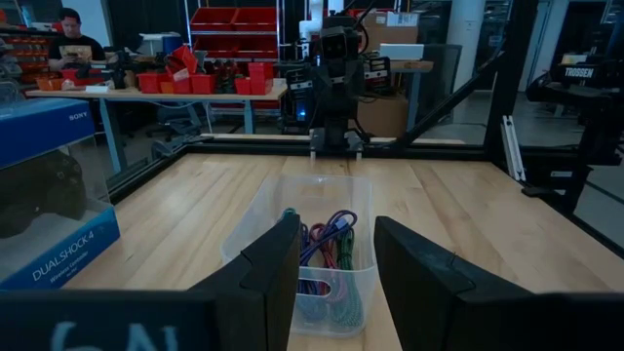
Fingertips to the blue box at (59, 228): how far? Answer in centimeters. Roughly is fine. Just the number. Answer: 38
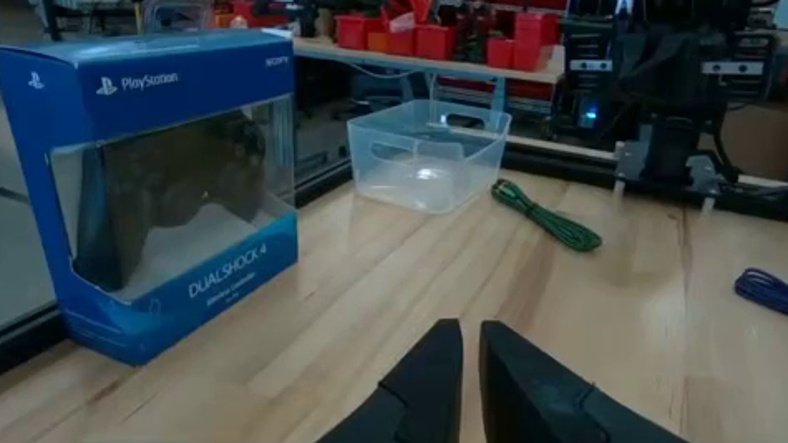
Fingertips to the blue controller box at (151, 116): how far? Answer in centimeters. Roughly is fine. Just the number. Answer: 26
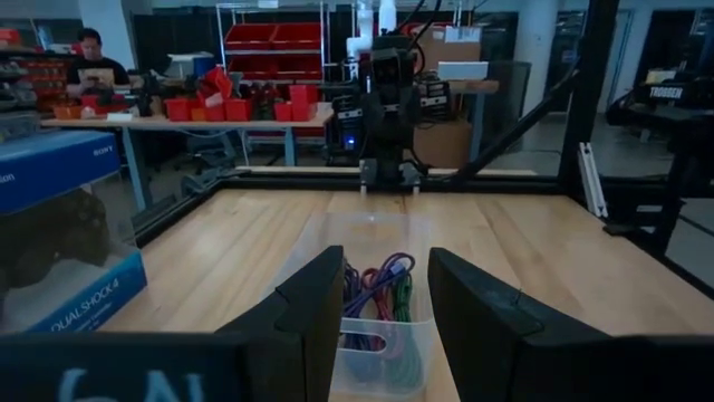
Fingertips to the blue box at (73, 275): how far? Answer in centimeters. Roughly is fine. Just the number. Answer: 37
